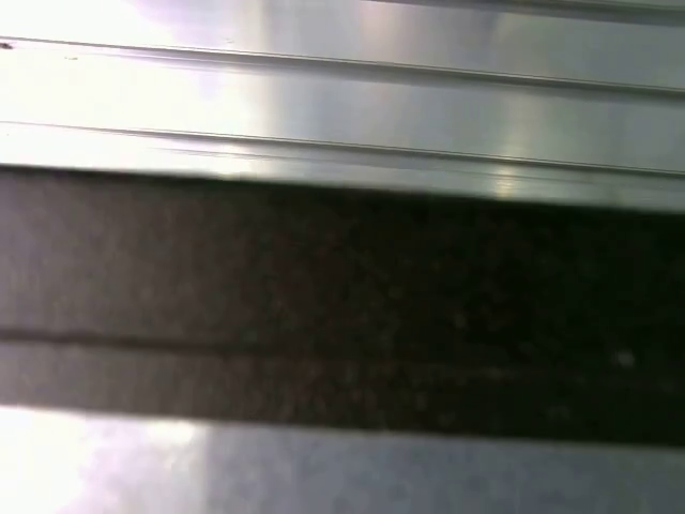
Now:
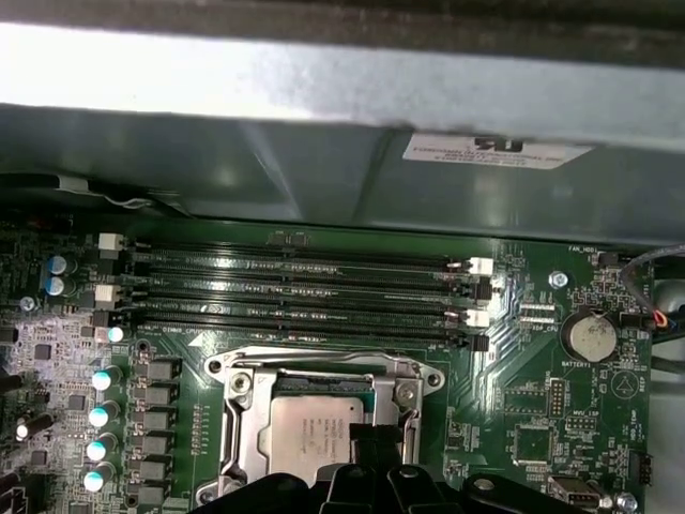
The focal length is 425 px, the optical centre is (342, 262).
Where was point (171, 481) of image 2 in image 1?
out of view
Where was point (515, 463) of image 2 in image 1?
out of view
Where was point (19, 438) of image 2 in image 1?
out of view
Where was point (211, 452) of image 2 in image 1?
out of view
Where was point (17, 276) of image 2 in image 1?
out of view
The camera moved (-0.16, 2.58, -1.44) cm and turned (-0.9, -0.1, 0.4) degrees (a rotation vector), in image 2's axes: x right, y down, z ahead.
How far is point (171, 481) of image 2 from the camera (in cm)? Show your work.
Match in image 1: out of view, so can't triangulate
Depth ≈ 18.0 cm
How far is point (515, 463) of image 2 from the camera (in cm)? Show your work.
Match in image 1: out of view, so can't triangulate
Depth ≈ 18.2 cm
